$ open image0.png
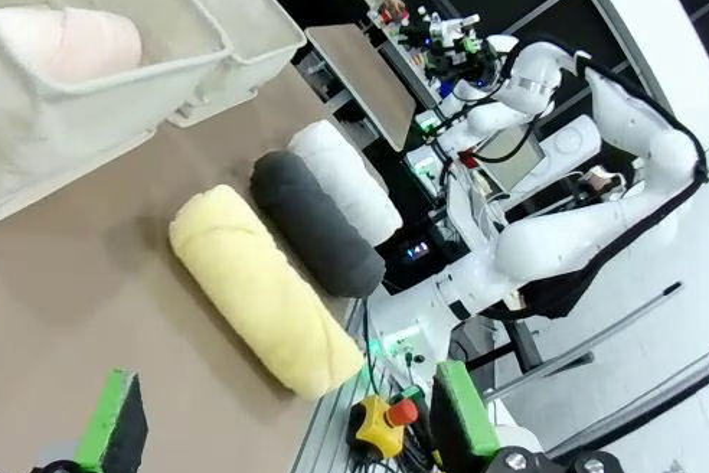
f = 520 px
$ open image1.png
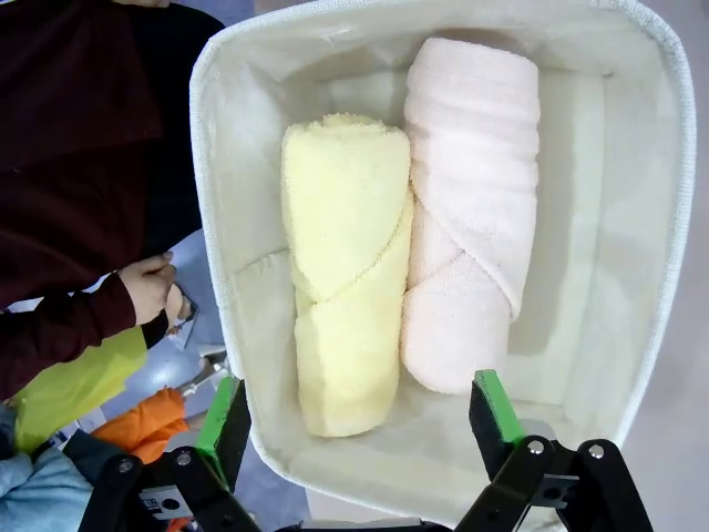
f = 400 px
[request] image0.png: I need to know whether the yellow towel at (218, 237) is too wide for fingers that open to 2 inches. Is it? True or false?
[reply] True.
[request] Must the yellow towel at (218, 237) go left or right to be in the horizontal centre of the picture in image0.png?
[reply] Right.
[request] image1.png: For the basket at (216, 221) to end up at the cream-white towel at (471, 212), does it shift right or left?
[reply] Right.
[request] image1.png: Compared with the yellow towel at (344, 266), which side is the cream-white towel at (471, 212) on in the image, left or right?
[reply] Right.
